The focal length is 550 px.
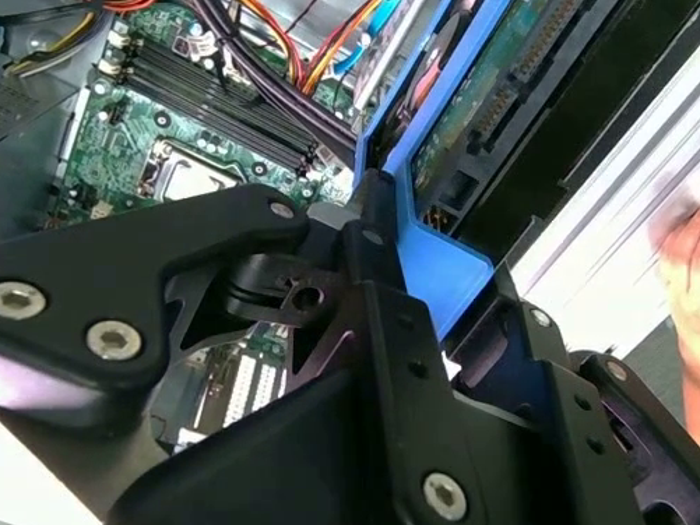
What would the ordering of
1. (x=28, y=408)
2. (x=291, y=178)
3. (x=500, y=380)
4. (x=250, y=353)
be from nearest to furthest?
(x=28, y=408), (x=500, y=380), (x=291, y=178), (x=250, y=353)

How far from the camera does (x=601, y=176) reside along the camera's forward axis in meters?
0.429

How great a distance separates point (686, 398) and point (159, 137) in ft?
1.908

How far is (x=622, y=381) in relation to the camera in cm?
11.3

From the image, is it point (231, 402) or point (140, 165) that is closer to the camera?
point (140, 165)

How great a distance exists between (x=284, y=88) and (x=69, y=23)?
0.522ft

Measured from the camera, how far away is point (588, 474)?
78mm

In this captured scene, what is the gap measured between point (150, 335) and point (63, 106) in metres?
0.373

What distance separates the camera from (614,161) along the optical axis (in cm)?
42.3

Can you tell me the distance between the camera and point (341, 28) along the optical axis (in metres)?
0.308

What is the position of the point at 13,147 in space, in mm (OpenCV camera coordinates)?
(-196, -67, 332)

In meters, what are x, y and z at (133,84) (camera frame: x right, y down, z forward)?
(-0.144, -0.119, 0.377)

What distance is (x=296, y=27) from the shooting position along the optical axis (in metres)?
0.377

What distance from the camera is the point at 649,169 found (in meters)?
0.425

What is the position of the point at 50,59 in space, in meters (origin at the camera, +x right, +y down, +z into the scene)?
(-0.193, -0.131, 0.366)

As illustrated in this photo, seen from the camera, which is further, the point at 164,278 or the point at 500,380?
the point at 500,380

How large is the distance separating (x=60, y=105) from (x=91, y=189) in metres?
0.069

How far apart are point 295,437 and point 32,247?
4.3cm

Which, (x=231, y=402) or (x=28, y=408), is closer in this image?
(x=28, y=408)

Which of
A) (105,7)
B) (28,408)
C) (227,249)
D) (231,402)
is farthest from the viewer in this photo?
(231,402)

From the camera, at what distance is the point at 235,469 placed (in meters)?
0.063

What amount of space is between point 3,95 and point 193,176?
12.3cm

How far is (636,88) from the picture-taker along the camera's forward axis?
117 millimetres
